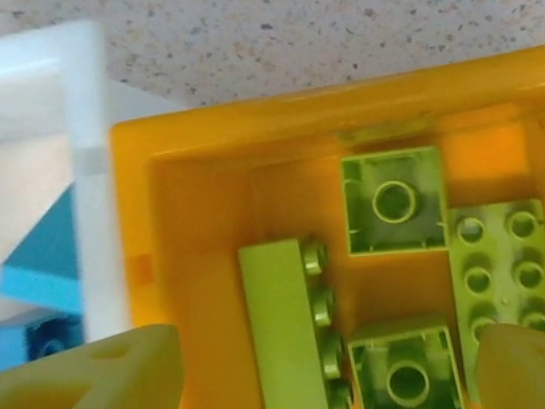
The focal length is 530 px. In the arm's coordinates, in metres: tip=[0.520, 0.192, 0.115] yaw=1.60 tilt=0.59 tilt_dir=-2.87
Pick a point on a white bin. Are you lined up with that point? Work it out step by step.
White bin: at (85, 97)
Where the gripper would land: (371, 282)
Error right in the image ≈ -0.061 m
Error up in the image ≈ 0.053 m
Image right, in the arm's axes = (cos(yaw), sin(yaw)) = (cos(1.60), sin(1.60)) = (-0.029, 1.000)
Image up, in the arm's axes = (-sin(yaw), cos(yaw)) = (-1.000, -0.029)
Move = error right · image right + error up · image up = -0.061 · (-0.029, 1.000) + 0.053 · (-1.000, -0.029) = (-0.051, -0.063) m
Goal = tip + move = (0.520, 0.192) + (-0.051, -0.063) = (0.469, 0.129) m
Length of the move = √((-0.051)² + (-0.063)²) = 0.081 m
Lined up (within 0.02 m)? 0.081 ≥ 0.02, so no
